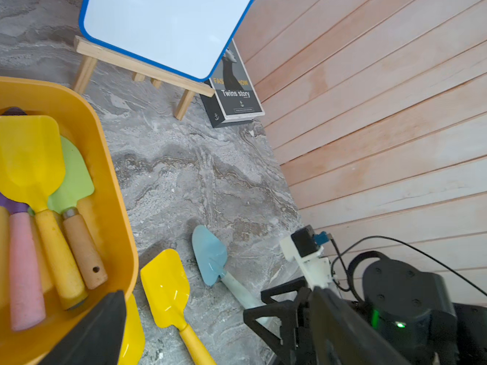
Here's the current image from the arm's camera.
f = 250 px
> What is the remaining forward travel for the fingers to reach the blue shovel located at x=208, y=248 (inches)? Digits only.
9.5
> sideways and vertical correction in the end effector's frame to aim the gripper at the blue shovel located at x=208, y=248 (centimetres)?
left by 1.6, down by 22.1
